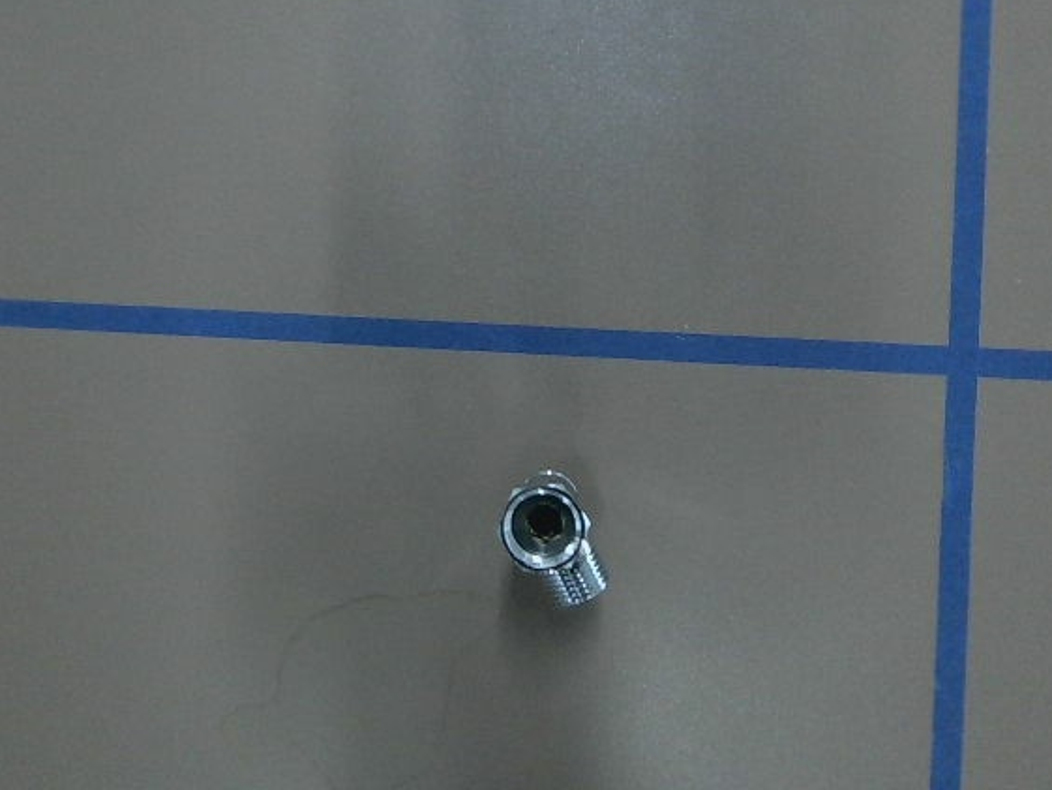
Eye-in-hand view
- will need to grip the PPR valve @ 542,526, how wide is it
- 1.0 in, roughly.
